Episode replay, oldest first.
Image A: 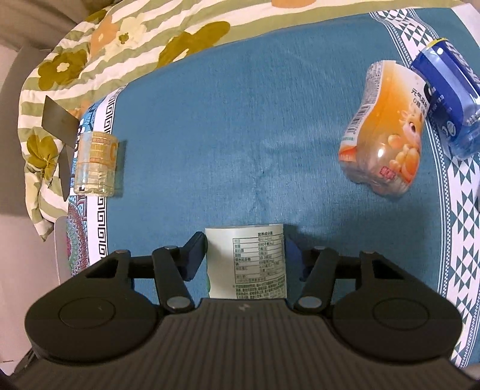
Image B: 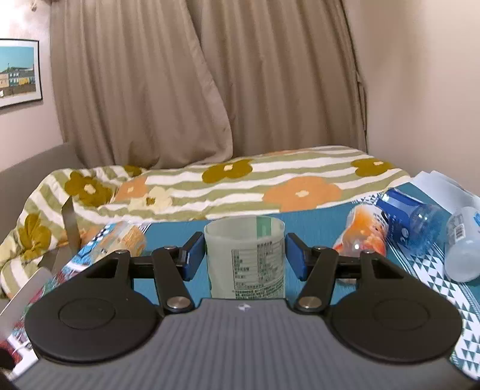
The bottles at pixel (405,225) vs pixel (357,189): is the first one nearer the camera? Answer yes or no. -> Yes
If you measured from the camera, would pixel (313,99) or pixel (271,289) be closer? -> Pixel (271,289)
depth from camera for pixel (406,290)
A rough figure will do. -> About 5 cm
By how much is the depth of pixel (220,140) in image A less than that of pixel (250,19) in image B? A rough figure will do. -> 91 cm
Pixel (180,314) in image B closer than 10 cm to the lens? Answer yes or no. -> Yes
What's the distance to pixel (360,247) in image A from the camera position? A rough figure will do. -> About 16 cm
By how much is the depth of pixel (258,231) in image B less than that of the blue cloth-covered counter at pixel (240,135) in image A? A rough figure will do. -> 7 cm
